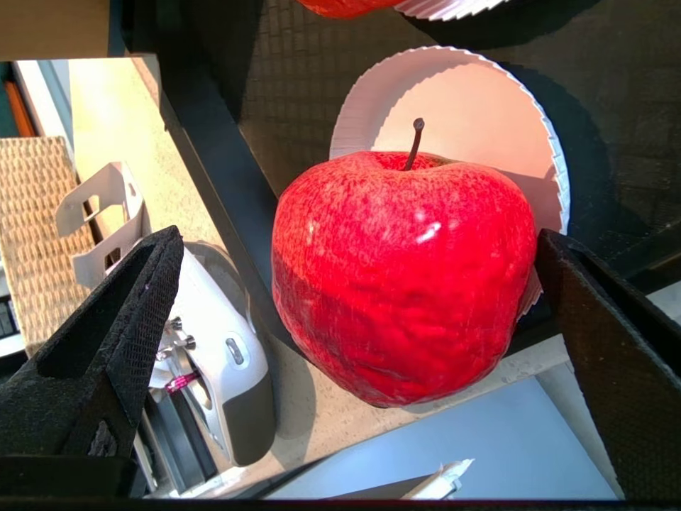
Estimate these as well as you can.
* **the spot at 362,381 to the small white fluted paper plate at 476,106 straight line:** 3 inches.
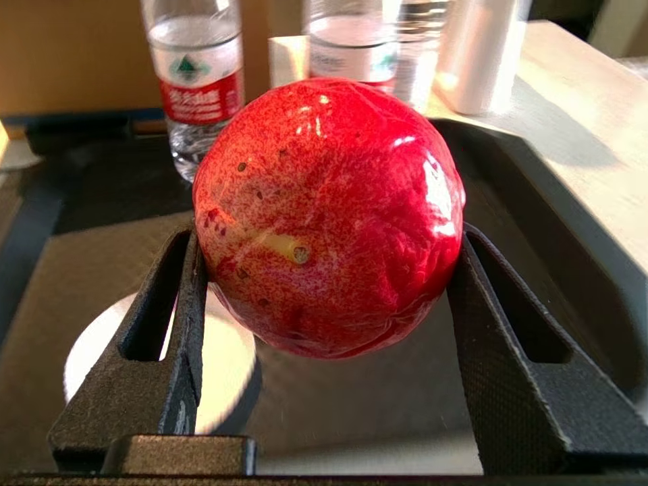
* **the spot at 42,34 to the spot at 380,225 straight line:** 16 inches.
